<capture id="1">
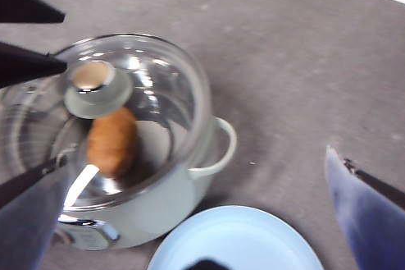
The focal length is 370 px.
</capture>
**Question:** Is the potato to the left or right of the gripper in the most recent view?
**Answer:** left

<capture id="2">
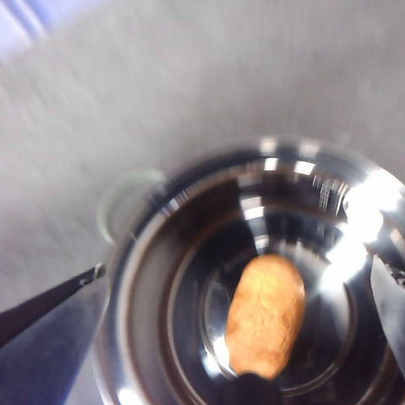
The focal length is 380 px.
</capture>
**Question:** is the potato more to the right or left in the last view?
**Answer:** right

